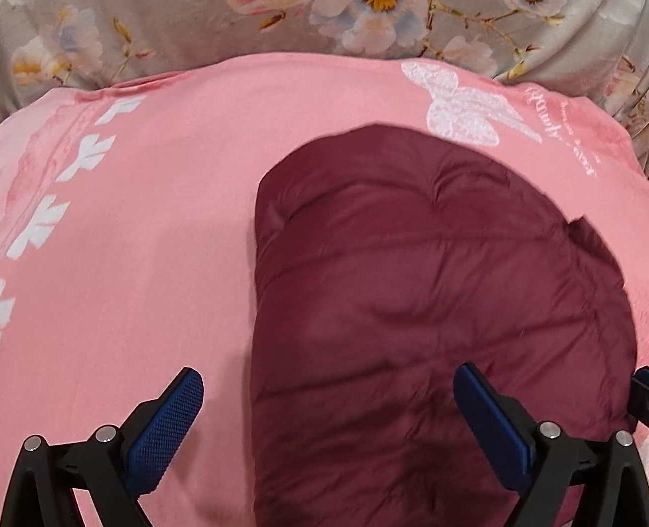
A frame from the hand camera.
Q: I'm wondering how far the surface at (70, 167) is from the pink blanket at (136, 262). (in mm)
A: 311 mm
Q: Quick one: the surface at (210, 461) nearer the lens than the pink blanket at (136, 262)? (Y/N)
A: Y
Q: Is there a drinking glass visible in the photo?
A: No, there is no drinking glass visible in the photo.
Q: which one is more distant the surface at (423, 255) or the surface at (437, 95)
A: The surface at (437, 95)
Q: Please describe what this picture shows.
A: The picture shows a maroon quilted item lying on pink fabric with white printed designs, with floral fabric behind it and black gripper fingers with blue pads in the foreground.
